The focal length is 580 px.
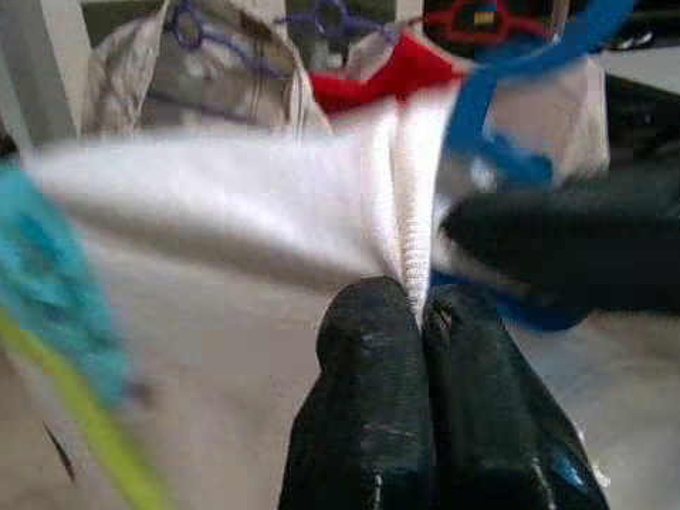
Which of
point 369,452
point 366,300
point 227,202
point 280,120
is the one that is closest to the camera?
point 369,452

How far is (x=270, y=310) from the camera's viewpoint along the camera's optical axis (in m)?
0.12

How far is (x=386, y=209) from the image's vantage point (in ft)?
0.35

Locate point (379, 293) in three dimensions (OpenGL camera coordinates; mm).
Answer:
(6, -6, -85)

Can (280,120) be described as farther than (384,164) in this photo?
Yes

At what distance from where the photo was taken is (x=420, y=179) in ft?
0.35

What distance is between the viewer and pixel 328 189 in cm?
11.5

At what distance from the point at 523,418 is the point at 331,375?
0.073 feet

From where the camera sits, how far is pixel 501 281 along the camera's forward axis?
0.11 metres

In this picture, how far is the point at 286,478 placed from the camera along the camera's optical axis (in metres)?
0.07

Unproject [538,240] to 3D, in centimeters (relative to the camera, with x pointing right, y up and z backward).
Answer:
(3.8, 0.3, -10.9)

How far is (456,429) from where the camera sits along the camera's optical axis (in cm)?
6.2

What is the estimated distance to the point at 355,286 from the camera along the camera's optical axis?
9.1 cm

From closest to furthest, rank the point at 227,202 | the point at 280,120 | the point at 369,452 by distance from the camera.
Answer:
the point at 369,452
the point at 227,202
the point at 280,120

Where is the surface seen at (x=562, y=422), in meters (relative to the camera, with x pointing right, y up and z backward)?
(0.025, -0.019, -0.062)

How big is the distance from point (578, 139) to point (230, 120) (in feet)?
1.50

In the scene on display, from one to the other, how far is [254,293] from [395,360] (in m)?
0.06

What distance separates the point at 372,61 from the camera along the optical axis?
2.235 feet

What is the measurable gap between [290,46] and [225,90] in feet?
0.34

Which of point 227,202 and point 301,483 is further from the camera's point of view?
point 227,202

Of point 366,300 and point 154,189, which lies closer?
point 366,300

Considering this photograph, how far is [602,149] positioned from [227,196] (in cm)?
75.4
